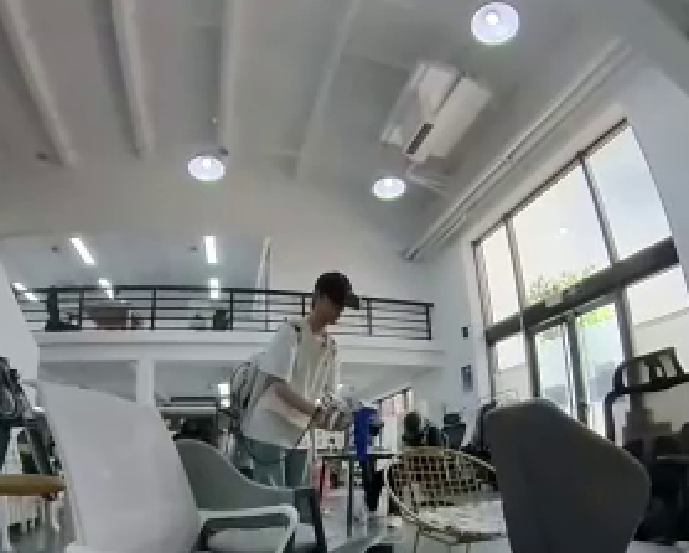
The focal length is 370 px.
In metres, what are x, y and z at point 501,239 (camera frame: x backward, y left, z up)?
(-5.810, -2.404, 0.661)

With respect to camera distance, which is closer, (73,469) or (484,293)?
(73,469)

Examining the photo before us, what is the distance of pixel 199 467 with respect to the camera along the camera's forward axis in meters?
0.911

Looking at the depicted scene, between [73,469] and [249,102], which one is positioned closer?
[73,469]

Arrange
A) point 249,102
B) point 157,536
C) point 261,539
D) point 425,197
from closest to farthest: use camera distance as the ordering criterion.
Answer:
point 157,536 → point 261,539 → point 249,102 → point 425,197

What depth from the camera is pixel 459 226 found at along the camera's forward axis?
20.139ft

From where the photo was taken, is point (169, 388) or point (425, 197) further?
point (425, 197)

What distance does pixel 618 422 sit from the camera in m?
1.421

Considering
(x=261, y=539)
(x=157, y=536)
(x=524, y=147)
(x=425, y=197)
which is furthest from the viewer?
(x=425, y=197)

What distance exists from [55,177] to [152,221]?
198.7 centimetres

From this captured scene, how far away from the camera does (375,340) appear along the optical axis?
19.620ft

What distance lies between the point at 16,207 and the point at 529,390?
8.537 m

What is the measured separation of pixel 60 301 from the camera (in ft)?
17.788

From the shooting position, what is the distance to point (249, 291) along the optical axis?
5953 millimetres

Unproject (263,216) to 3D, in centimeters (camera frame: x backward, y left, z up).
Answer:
(-628.9, 128.7, 99.3)

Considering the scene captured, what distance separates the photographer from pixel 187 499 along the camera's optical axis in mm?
791

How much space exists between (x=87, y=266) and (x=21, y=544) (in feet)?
15.842

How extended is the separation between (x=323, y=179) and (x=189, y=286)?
2.873 metres

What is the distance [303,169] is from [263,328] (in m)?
2.702

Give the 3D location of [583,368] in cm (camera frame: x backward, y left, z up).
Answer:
(-417.4, -300.1, -96.0)

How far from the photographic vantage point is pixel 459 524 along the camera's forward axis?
0.972 m

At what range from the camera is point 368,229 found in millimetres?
6701

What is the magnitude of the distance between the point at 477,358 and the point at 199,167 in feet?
15.779
